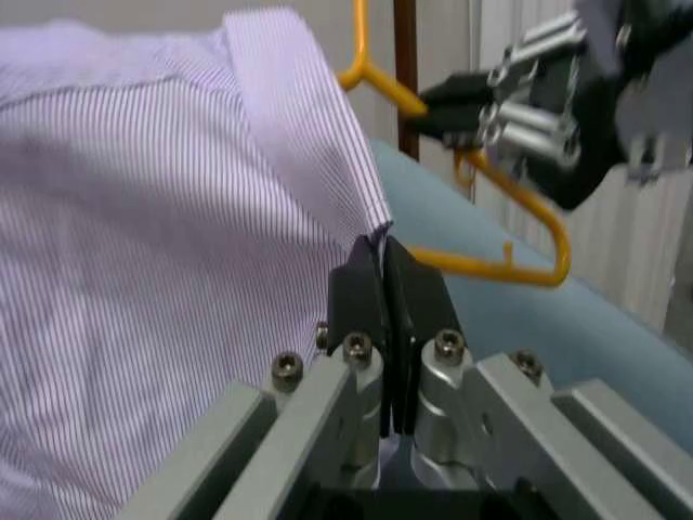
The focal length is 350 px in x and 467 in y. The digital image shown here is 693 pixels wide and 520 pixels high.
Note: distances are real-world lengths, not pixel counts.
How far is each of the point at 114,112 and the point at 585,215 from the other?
3.615 feet

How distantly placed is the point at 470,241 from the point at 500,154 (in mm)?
412

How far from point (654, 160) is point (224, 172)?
0.205 meters

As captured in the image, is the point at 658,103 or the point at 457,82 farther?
the point at 457,82

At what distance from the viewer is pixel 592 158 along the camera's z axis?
17.8cm

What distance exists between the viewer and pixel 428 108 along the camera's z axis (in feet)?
0.821

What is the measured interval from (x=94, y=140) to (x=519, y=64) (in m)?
0.239

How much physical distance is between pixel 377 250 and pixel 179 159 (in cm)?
10.1

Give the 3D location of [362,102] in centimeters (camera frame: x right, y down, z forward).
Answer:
(4.5, -29.3, 85.6)

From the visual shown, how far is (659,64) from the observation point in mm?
146

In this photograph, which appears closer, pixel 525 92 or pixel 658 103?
pixel 658 103

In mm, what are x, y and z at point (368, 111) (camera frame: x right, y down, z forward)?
(62, -282, 871)

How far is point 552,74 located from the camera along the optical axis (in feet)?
0.658

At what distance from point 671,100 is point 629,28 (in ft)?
0.112

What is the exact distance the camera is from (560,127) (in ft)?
0.594

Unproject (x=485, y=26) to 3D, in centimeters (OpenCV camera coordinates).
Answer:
(40.3, -50.3, 99.0)

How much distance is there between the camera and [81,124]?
0.533ft

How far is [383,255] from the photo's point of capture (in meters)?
0.139

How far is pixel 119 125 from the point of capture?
6.45 inches

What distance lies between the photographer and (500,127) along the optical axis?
20.6 centimetres
